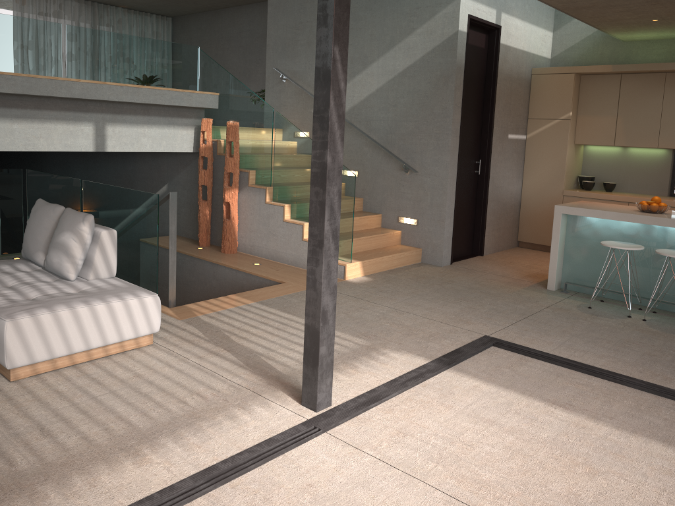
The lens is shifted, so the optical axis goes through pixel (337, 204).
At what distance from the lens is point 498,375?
153 inches

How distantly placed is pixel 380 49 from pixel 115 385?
533cm

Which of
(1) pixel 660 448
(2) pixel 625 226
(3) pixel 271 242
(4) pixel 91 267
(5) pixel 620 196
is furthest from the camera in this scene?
(5) pixel 620 196

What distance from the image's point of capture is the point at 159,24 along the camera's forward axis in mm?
14819

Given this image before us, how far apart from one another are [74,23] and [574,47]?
10.8 meters

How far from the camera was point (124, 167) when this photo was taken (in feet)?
29.8

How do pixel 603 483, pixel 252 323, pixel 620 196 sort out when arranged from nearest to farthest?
pixel 603 483
pixel 252 323
pixel 620 196

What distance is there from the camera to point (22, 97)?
19.6 ft

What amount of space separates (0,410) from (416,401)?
2.28 meters

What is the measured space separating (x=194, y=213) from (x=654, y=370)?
5.77 meters

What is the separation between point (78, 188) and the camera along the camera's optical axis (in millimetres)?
5672

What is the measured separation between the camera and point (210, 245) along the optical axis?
7.62 metres

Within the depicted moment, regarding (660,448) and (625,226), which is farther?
(625,226)

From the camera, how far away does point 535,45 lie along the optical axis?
8.20 m

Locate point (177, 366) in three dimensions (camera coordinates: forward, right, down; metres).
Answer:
(3.75, -1.03, 1.05)

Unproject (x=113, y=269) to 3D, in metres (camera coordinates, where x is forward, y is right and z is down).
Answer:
(4.39, -1.69, 0.49)

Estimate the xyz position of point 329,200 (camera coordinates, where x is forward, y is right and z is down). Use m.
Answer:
(3.10, -0.04, -0.02)

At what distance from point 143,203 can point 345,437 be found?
9.13ft

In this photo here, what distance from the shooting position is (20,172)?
21.3ft

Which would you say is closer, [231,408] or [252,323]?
[231,408]

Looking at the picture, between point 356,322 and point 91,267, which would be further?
point 356,322

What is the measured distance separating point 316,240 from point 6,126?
171 inches

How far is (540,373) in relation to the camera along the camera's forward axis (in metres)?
3.95
